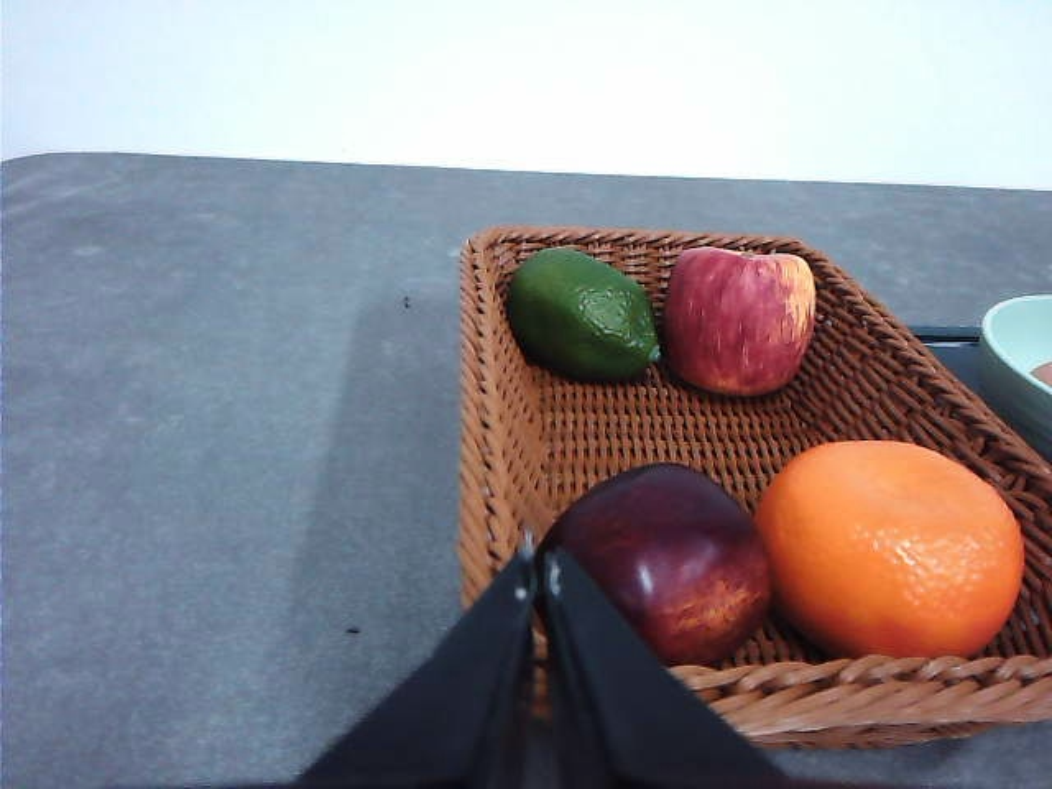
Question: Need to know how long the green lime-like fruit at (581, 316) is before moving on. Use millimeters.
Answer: 83

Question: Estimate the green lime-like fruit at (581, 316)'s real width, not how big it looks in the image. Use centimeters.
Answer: 5.9

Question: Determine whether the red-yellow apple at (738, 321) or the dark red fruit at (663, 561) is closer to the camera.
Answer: dark red fruit

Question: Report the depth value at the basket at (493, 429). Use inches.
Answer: 9.7

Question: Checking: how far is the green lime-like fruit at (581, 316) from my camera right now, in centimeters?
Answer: 34.9

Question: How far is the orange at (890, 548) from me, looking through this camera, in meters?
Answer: 0.210

